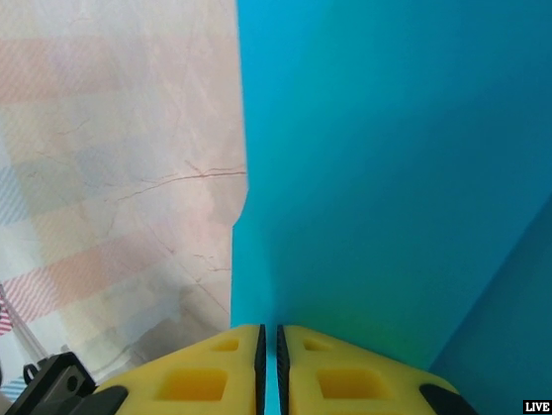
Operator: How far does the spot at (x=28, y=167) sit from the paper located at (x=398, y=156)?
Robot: Best guess: 24.8 centimeters.
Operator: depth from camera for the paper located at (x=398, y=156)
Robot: Close to 5.9 centimeters.
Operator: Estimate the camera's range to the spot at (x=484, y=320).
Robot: Maybe 6.0 centimeters.
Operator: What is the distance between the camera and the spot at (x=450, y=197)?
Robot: Close to 5.6 centimeters.
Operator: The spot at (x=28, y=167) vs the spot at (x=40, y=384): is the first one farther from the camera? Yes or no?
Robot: yes
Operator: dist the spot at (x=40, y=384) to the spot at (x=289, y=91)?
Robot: 15.6 centimeters
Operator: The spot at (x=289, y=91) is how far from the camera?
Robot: It's roughly 7.2 centimeters from the lens.
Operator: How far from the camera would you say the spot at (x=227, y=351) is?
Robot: Roughly 7.5 centimeters.
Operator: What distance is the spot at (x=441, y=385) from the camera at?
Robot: The camera is 6.3 centimeters from the spot at (x=441, y=385).
